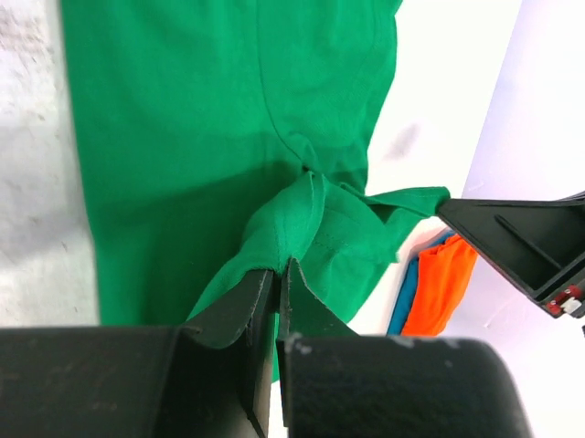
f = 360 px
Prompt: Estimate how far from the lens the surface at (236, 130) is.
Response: ~19.5 cm.

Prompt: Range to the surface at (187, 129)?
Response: ~17.4 cm.

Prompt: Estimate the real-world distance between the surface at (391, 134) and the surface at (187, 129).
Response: ~22.6 cm.

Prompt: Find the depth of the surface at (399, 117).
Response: ~34.3 cm.

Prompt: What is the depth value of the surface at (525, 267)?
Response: ~23.1 cm.

